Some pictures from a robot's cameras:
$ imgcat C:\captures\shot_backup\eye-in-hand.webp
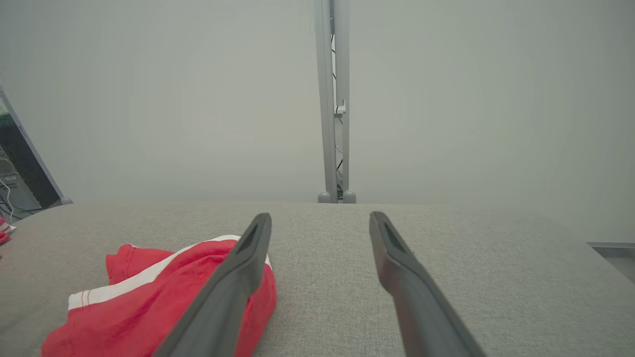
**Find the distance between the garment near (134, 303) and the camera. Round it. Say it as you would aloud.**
twenty centimetres

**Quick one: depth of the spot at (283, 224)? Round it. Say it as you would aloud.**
thirty-nine centimetres

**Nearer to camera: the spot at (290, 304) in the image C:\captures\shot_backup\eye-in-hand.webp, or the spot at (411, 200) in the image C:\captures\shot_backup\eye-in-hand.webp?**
the spot at (290, 304) in the image C:\captures\shot_backup\eye-in-hand.webp

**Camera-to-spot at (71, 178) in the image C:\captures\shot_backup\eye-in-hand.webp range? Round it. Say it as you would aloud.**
eighty-three centimetres

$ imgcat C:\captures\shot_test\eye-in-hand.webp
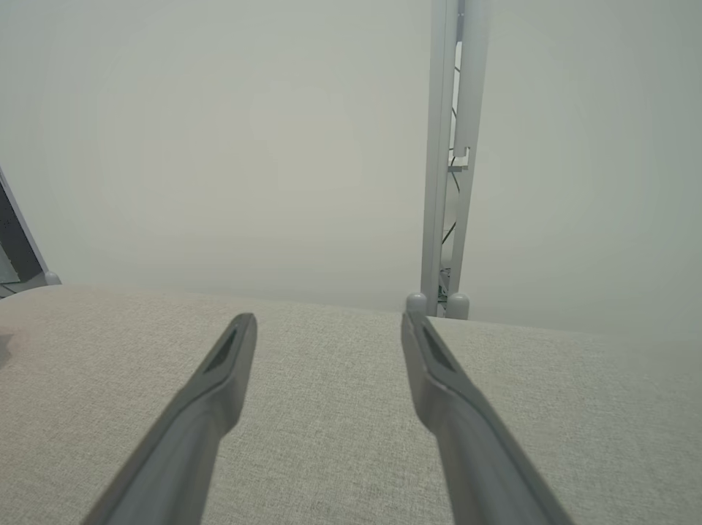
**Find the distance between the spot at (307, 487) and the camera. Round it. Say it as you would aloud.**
twenty-one centimetres

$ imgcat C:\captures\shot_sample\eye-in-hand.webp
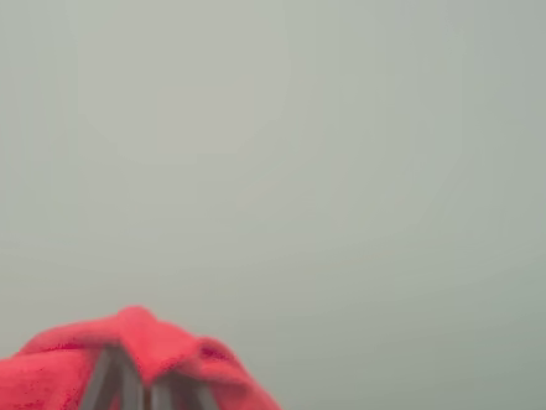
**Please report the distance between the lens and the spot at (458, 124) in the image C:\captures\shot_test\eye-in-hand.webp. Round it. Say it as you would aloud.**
fifty-nine centimetres

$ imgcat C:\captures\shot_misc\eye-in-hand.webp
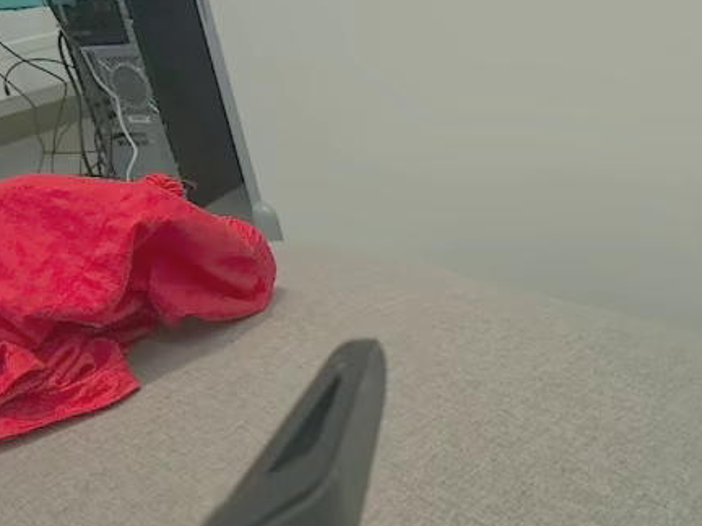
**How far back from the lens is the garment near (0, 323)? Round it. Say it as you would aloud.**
forty-four centimetres

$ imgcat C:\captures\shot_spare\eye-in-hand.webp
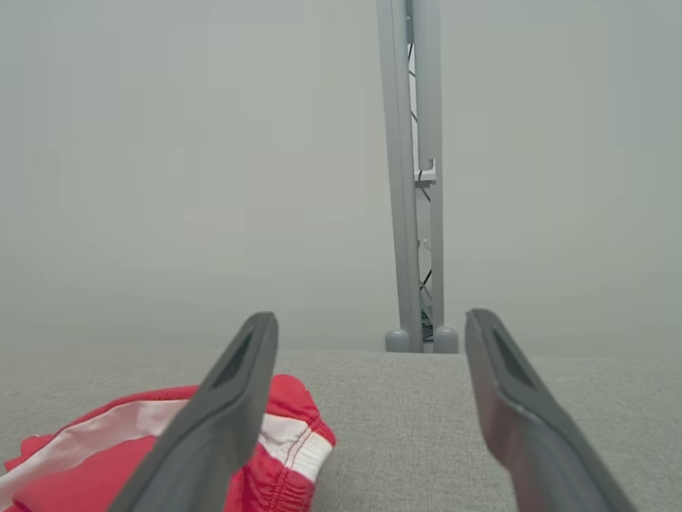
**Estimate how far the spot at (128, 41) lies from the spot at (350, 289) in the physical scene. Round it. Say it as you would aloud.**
forty-eight centimetres

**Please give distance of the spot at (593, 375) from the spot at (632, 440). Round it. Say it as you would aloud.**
nine centimetres

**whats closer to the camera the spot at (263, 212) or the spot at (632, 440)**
the spot at (632, 440)

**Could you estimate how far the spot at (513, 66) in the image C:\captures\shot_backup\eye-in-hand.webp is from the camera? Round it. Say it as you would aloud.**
fifty-four centimetres

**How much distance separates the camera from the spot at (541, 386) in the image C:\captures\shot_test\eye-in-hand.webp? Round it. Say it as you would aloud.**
thirty centimetres

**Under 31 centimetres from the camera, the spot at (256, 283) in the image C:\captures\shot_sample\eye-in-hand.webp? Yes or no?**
no

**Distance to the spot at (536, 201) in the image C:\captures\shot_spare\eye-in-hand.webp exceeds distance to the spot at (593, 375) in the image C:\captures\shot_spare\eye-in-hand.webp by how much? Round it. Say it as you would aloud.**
twenty-six centimetres

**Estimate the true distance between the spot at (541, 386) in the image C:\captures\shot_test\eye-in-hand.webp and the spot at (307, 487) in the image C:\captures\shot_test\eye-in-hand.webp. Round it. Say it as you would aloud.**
twenty-one centimetres

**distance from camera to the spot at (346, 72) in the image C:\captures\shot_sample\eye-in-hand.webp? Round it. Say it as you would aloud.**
sixty centimetres

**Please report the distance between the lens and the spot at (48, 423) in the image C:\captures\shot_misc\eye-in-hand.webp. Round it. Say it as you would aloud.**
forty-four centimetres

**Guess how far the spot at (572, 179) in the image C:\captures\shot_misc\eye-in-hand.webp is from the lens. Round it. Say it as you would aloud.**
seventy-five centimetres

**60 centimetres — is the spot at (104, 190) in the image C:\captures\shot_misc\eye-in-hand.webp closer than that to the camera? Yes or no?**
yes

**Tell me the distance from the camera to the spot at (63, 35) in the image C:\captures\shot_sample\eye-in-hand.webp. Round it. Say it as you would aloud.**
fifty-nine centimetres

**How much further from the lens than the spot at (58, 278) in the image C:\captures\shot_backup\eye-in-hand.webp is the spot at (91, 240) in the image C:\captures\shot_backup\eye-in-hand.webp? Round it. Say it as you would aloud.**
seven centimetres

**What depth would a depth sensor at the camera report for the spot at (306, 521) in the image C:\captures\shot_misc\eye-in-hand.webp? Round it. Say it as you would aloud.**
eight centimetres

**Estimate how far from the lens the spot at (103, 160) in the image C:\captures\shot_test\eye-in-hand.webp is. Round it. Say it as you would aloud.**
seventy-three centimetres

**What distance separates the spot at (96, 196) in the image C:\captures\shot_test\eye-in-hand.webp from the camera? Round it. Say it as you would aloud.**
seventy-seven centimetres

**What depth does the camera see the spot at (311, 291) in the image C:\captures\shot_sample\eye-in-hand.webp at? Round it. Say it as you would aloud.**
sixty-five centimetres

